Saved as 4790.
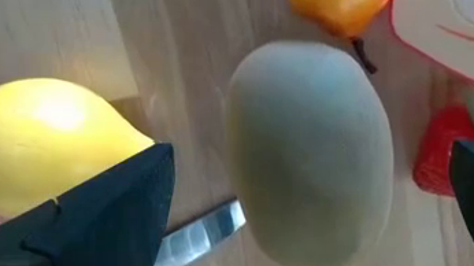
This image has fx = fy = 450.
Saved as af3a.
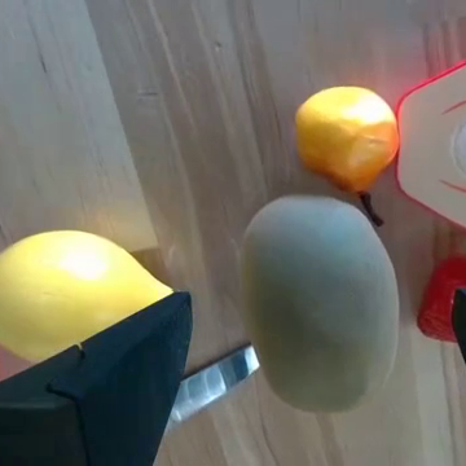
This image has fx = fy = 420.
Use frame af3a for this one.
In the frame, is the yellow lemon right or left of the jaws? left
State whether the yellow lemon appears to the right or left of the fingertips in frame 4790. left
